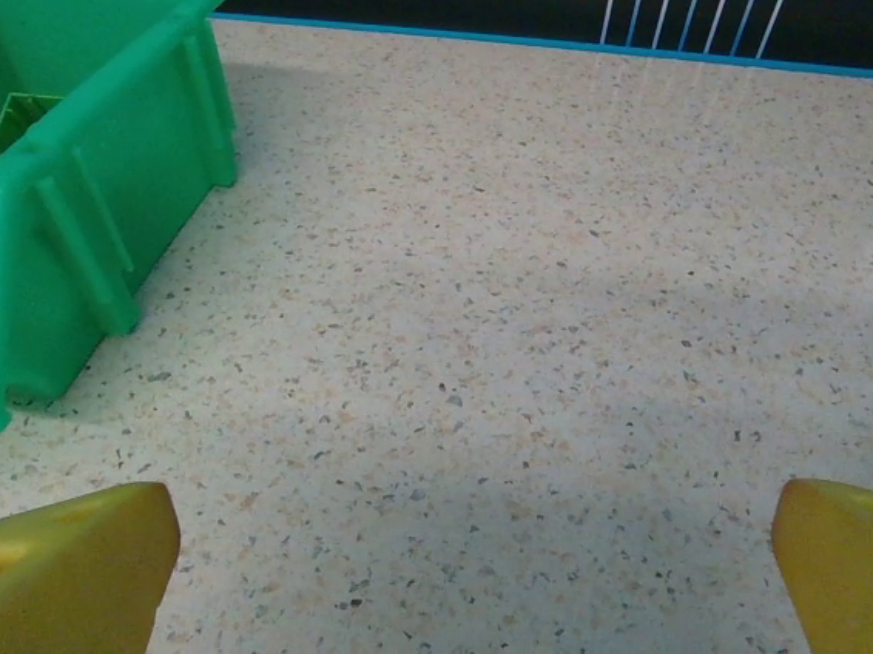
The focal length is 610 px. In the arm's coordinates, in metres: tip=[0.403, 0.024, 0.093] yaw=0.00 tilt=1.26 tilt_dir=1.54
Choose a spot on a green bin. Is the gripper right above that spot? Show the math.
Green bin: pixel (94, 224)
Where the gripper would land: below the image
Offset right in the image ≈ -0.114 m
Offset up in the image ≈ 0.105 m
Image right, in the arm's axes = (cos(yaw), sin(yaw)) = (cos(0.00), sin(0.00)) = (1.000, 0.000)
Image up, in the arm's axes = (-sin(yaw), cos(yaw)) = (0.000, 1.000)
Move = offset right × image right + offset up × image up = -0.114 × (1.000, 0.000) + 0.105 × (0.000, 1.000) = (-0.114, 0.105) m
Target = tip + move = (0.403, 0.024) + (-0.114, 0.105) = (0.289, 0.129) m
Distance to move = √((-0.114)² + 0.105²) = 0.155 m
Lined up (within 0.02 m)? 0.155 ≥ 0.02, so no
